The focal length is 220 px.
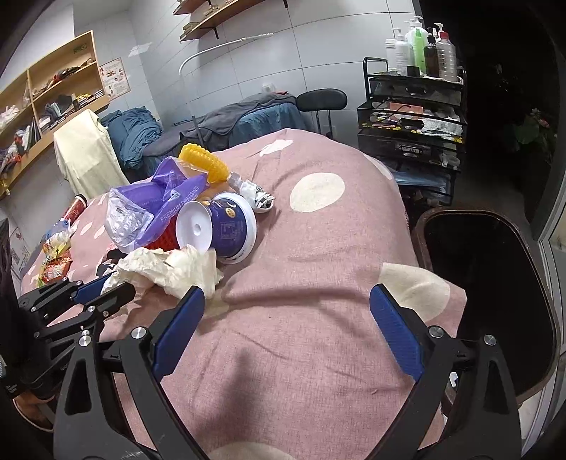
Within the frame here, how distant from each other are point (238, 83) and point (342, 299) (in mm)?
1792

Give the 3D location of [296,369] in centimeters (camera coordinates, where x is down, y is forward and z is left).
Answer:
(8.4, 11.1, -0.6)

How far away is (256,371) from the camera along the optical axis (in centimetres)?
11.2

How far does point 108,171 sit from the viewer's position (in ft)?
3.868

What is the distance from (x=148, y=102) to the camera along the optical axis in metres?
2.166

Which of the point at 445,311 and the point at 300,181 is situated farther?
the point at 300,181

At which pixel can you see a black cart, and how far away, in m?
(410,117), 0.476 m

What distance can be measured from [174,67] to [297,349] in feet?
8.643

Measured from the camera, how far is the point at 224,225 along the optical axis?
223 millimetres

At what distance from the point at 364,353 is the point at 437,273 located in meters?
0.331

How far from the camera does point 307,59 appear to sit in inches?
40.50

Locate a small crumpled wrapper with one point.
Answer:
(256, 193)

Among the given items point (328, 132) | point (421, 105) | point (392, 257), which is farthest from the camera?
point (328, 132)

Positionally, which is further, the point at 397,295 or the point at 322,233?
the point at 322,233

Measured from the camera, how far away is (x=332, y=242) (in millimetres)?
191

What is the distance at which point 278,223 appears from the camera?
0.839ft

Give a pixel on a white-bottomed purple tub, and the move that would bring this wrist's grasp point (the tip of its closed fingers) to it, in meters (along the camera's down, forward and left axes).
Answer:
(226, 226), offset (-0.038, 0.097, 0.065)

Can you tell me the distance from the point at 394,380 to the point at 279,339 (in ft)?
0.257

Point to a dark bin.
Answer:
(495, 283)

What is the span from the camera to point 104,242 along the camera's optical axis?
1.222 feet

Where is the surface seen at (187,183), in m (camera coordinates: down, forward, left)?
(-0.057, 0.250, 0.126)
